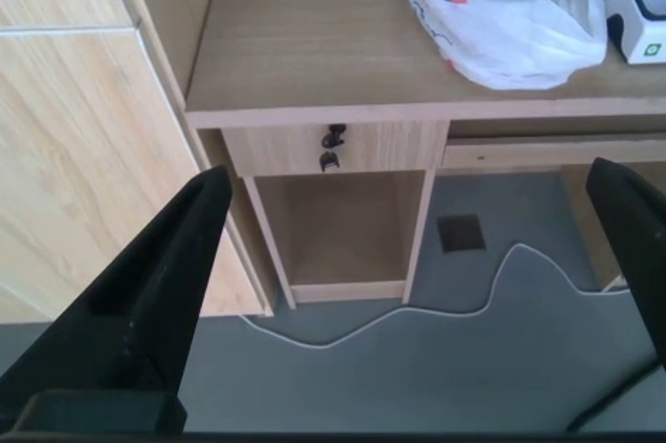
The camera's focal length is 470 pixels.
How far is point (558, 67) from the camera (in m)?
0.547
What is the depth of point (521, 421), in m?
1.012
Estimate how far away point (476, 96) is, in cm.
56.6
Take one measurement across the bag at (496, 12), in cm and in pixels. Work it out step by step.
True span ~ 24.4 cm
Opposite edges: (415, 12), (603, 12)
Span in the image = 603 - 415 = 188 px
